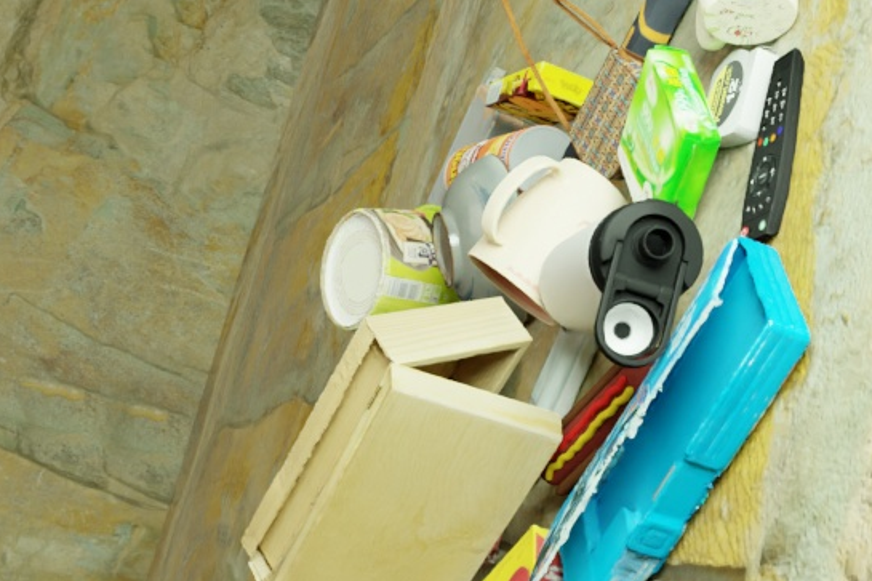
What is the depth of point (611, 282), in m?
0.882
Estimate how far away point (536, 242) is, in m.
1.022
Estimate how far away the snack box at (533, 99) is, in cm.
129.1
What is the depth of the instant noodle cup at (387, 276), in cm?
142.9
